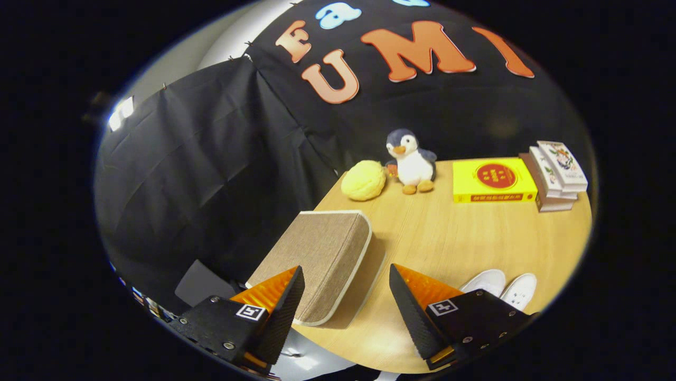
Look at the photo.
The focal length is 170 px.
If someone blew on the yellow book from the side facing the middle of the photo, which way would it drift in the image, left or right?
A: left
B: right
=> B
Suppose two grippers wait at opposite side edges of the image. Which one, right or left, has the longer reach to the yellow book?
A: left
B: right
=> A
